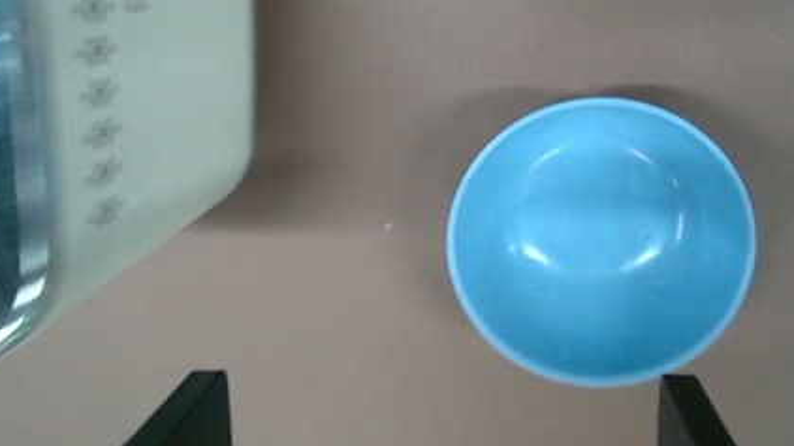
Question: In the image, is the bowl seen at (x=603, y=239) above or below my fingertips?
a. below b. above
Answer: b. above

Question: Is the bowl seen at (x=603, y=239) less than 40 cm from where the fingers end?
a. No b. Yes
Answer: b. Yes

